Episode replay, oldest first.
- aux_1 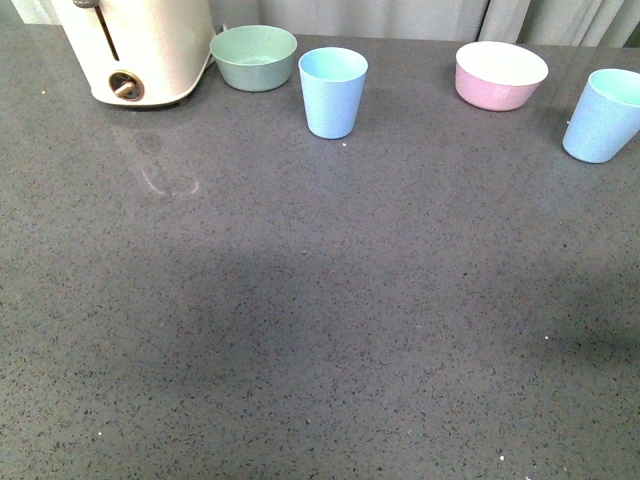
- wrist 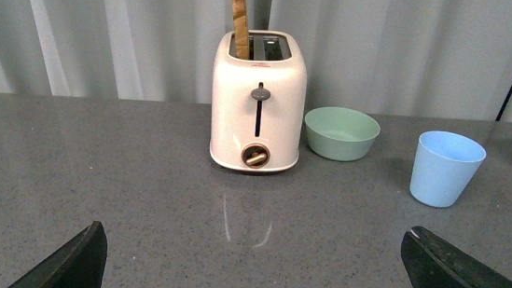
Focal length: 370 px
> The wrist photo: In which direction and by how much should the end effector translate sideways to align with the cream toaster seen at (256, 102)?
right: 4 centimeters
